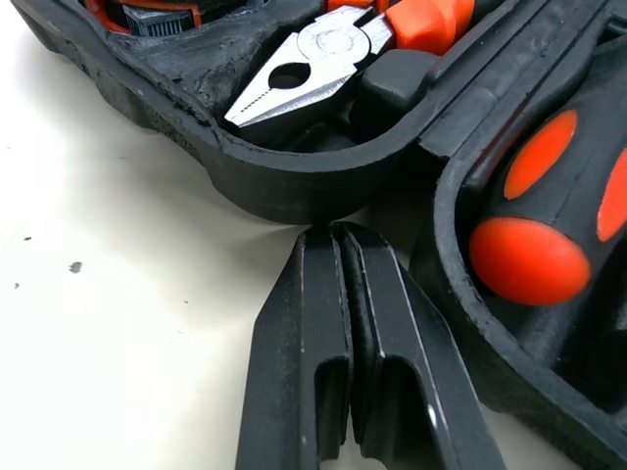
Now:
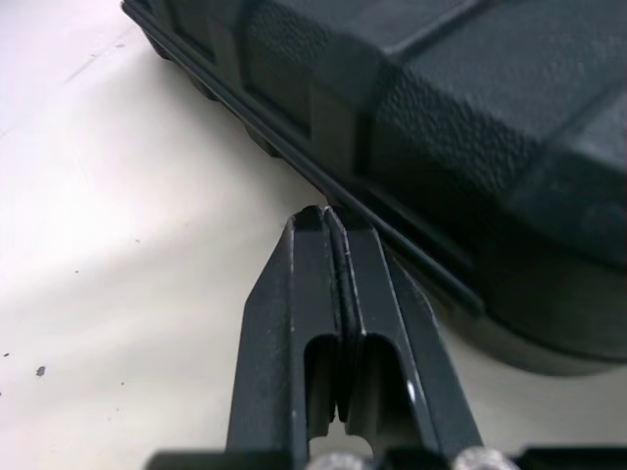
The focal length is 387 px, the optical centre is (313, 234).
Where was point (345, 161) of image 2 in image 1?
moved
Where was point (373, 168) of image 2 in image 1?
moved
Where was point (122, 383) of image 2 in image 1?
[87, 220]
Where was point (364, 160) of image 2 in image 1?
moved
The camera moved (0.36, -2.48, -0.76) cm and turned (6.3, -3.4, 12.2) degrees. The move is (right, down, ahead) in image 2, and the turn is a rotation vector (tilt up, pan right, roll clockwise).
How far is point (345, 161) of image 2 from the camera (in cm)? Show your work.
In image 1: it moved, so can't triangulate
Depth by eye ≈ 8.4 cm
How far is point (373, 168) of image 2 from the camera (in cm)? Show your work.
In image 1: it moved, so can't triangulate
Depth by eye ≈ 8.0 cm
